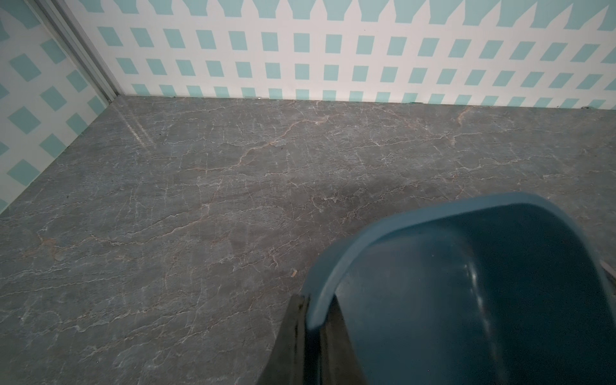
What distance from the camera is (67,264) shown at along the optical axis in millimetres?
238

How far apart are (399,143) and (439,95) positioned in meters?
0.194

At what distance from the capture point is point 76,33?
384mm

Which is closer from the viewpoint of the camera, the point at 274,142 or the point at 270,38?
the point at 274,142

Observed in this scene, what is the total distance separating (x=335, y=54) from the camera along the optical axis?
410 mm

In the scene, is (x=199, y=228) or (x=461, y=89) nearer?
(x=199, y=228)

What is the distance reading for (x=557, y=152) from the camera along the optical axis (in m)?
0.359

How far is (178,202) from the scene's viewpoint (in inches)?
11.40

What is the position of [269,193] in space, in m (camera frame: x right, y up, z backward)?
(-0.055, -0.007, -0.301)

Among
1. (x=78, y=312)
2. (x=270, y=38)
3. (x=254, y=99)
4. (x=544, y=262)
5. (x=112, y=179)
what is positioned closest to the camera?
(x=544, y=262)

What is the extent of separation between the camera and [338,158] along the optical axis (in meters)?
0.343

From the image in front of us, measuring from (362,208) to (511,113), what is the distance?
0.393 metres

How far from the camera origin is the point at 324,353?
61mm

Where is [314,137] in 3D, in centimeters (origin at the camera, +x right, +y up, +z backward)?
(0.9, 8.0, -37.1)

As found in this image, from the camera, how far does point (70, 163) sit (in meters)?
0.327

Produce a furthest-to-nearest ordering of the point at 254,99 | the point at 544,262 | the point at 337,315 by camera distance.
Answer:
the point at 254,99 > the point at 544,262 > the point at 337,315

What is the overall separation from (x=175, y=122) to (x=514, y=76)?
660mm

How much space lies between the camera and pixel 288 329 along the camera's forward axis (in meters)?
0.074

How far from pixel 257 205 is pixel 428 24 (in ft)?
1.332

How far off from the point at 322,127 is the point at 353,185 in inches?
5.18

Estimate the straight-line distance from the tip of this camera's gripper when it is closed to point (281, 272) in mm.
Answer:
150

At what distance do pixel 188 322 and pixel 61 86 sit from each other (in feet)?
1.534

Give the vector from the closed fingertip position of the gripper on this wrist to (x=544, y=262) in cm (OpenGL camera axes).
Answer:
(13.9, 0.9, -3.1)

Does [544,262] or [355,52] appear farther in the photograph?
[355,52]

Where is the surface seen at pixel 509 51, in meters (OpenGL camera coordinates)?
(0.372, 0.236, -0.397)

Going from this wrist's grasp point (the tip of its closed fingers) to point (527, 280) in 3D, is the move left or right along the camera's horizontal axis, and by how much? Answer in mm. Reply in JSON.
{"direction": "right", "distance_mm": 140}

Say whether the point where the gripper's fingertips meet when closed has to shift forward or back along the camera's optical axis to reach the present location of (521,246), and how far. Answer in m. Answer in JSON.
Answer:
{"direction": "forward", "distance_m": 0.037}
